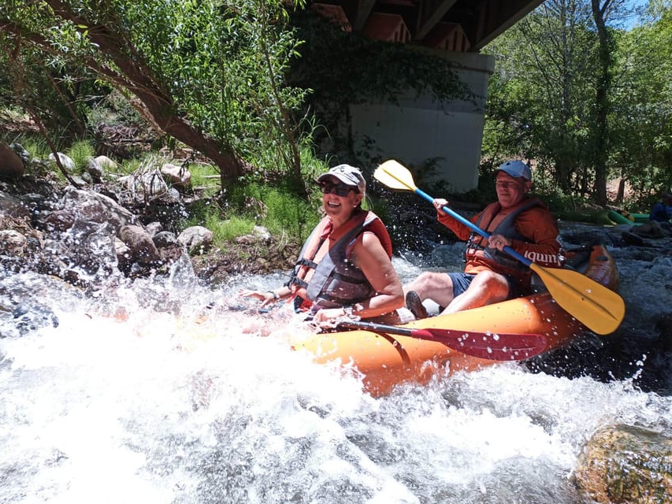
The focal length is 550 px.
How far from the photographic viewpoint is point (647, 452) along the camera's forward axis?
2.10 metres

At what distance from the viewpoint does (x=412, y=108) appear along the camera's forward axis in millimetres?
10337

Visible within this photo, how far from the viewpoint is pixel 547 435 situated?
252cm

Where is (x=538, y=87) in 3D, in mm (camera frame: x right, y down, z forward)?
(5464, -4454, 14848)

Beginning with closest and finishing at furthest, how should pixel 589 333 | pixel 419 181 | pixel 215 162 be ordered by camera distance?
1. pixel 589 333
2. pixel 215 162
3. pixel 419 181

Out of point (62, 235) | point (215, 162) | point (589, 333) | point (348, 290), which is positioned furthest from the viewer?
point (215, 162)

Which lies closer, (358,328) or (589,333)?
(358,328)

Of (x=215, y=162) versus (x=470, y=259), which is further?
(x=215, y=162)

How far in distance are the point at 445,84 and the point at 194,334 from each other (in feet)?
28.6

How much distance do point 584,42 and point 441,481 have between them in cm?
1461

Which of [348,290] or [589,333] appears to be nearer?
[348,290]

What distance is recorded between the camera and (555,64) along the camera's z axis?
14762 millimetres

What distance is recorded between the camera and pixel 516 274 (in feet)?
11.3

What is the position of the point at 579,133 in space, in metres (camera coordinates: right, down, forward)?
(5.93, -2.89, 13.40)

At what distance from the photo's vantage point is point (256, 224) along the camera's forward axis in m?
5.53

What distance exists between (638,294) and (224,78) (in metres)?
4.42

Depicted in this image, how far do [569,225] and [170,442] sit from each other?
8724 millimetres

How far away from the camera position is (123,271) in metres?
4.45

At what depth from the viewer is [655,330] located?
165 inches

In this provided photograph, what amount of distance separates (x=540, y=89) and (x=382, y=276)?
46.6 feet

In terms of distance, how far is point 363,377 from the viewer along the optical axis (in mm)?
2397

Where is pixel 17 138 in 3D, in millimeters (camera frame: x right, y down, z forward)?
(-3422, -1224, 5912)

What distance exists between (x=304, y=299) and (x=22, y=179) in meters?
3.91
